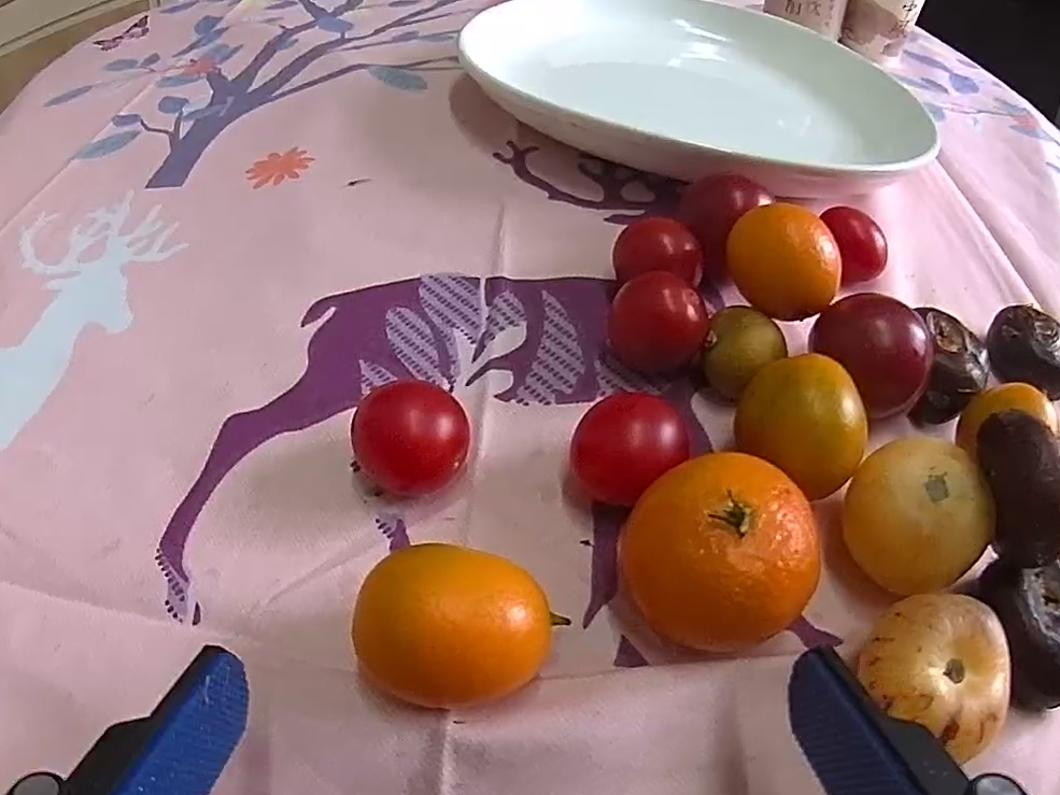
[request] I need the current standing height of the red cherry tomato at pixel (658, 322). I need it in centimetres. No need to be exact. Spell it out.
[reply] Three centimetres.
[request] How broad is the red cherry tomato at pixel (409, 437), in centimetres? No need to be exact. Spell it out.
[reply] Three centimetres.
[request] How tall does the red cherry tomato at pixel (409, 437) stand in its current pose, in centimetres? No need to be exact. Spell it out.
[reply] Two centimetres.
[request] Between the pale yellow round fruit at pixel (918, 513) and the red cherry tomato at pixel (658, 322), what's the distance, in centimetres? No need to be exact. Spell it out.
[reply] Nine centimetres.
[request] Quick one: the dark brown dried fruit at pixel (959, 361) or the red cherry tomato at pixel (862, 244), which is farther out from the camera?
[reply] The red cherry tomato.
